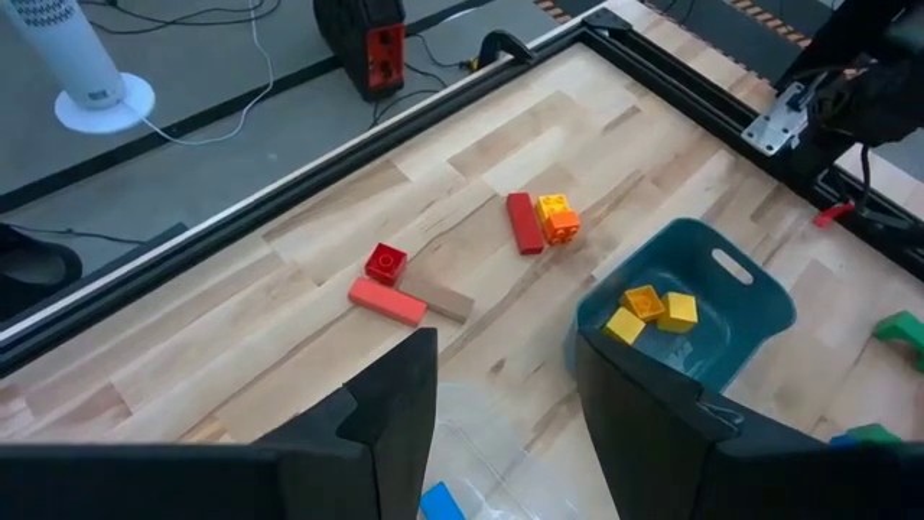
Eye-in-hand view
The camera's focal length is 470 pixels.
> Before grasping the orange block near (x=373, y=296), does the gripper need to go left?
yes
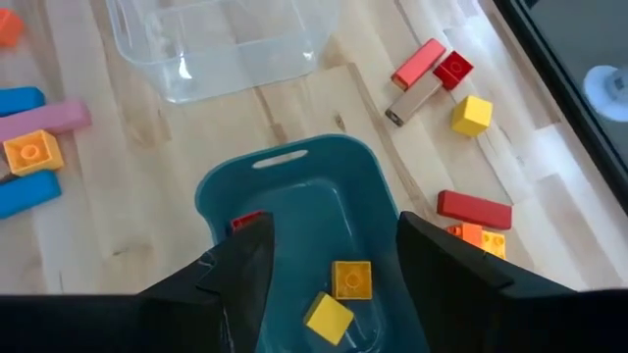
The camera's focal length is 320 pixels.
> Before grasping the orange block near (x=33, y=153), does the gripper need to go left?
yes
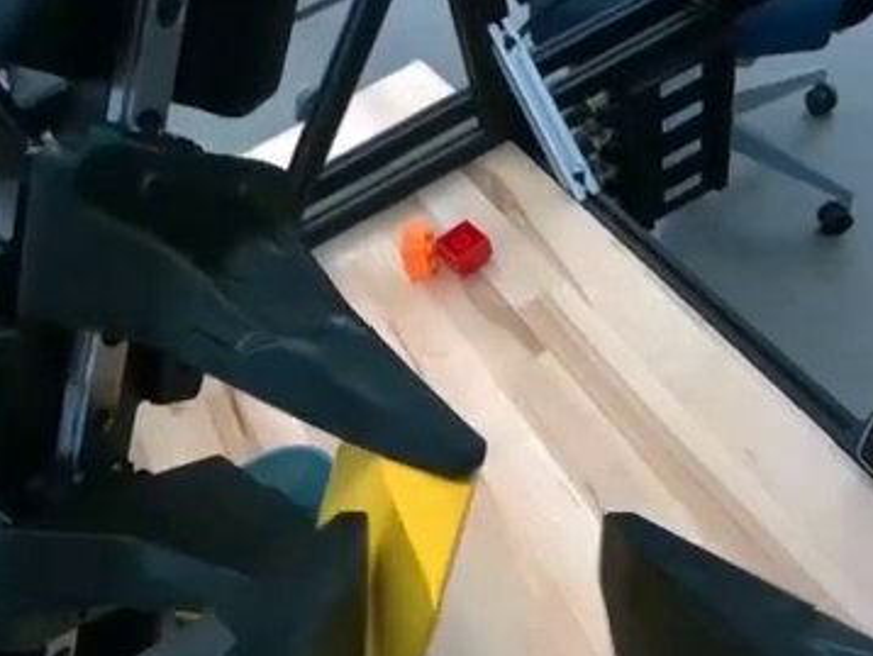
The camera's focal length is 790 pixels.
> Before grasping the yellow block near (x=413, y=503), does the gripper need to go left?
yes
